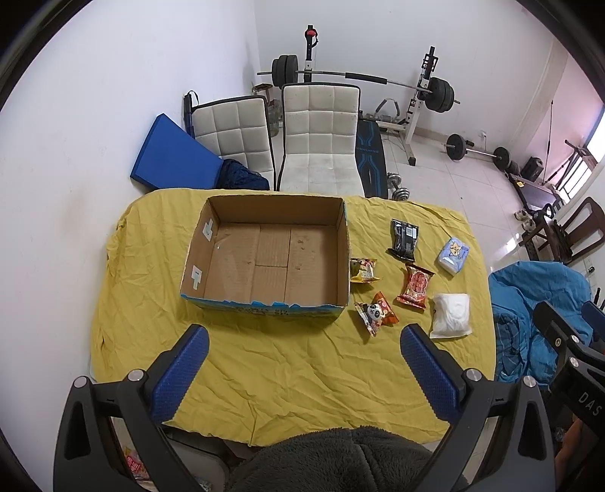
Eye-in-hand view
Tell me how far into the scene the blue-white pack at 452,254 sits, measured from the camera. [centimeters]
~53.9 centimetres
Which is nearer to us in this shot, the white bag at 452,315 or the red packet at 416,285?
the white bag
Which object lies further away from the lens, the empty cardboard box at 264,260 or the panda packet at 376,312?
the empty cardboard box
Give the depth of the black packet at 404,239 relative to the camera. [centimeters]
~58.6 centimetres
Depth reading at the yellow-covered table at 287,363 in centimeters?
~45.2 centimetres
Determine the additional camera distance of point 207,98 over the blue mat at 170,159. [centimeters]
~25.2 centimetres
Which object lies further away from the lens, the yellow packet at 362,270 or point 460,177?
point 460,177
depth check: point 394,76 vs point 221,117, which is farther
point 394,76
